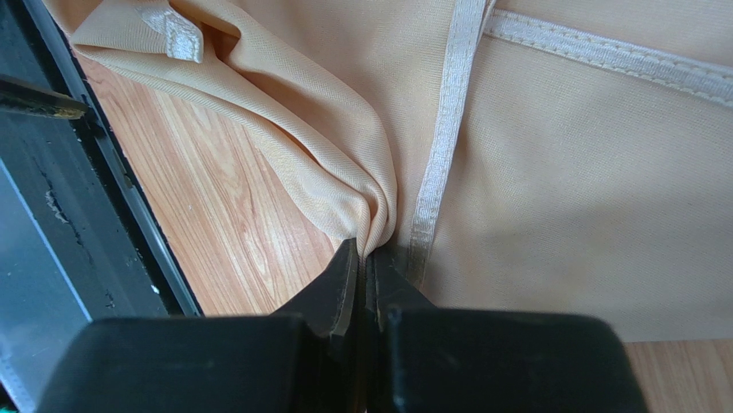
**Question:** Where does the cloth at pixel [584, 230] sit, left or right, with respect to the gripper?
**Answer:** right

